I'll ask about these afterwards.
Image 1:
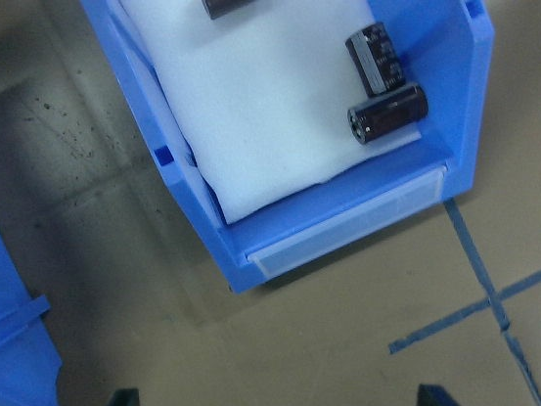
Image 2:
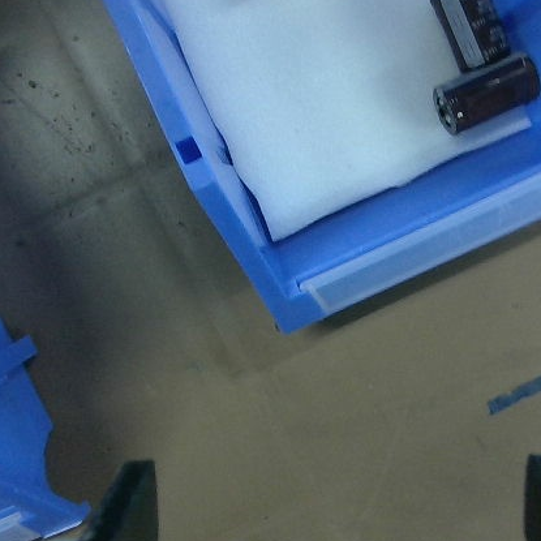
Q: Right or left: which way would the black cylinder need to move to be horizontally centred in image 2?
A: Left
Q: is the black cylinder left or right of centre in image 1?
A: Right
